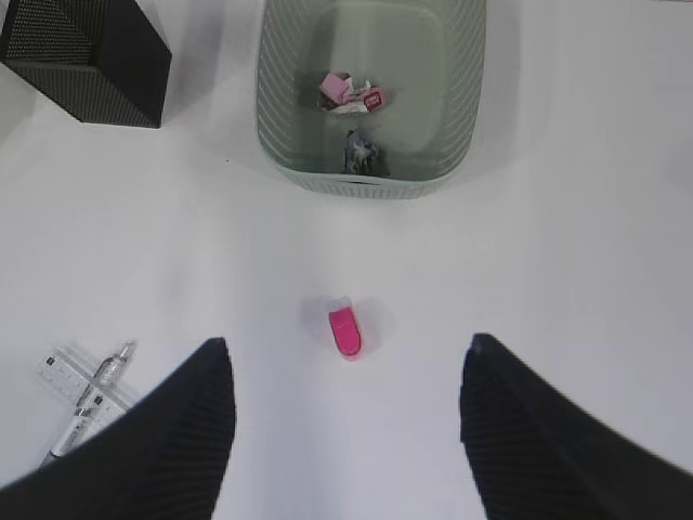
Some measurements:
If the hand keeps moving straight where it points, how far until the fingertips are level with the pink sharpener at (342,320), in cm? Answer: About 23.5 centimetres
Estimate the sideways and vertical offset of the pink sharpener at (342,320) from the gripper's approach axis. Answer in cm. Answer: 0.3 centimetres to the right, 14.5 centimetres down
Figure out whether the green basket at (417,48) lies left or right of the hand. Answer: Right
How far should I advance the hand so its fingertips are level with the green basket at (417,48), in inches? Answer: About 15.4 inches
